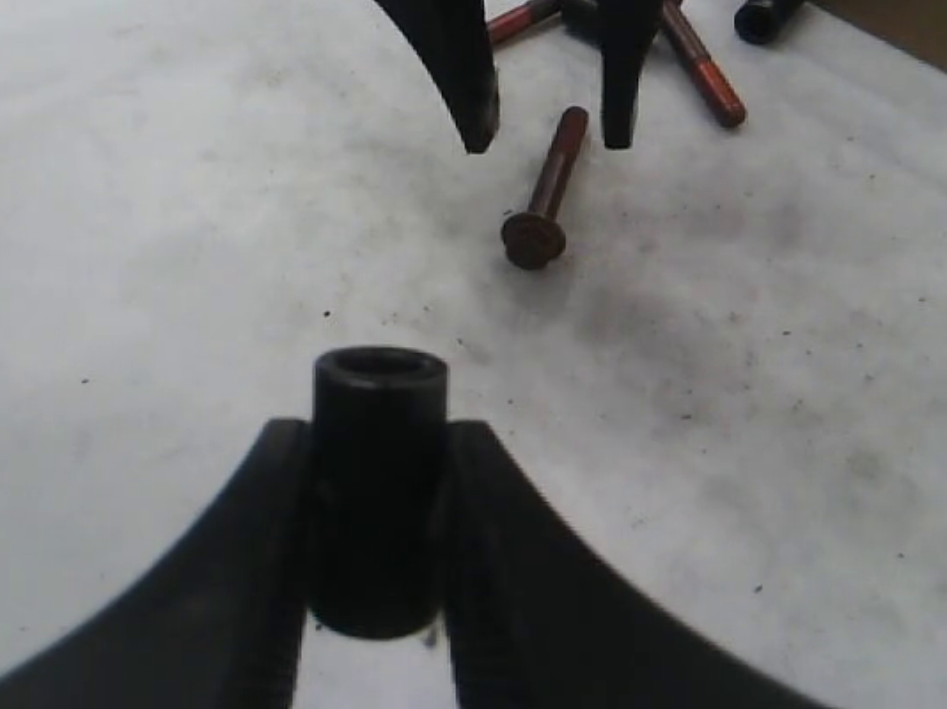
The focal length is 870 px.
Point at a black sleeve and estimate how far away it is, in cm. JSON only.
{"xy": [380, 518], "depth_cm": 10.7}
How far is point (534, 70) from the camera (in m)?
0.343
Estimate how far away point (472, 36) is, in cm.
24.7
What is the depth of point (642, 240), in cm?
28.7
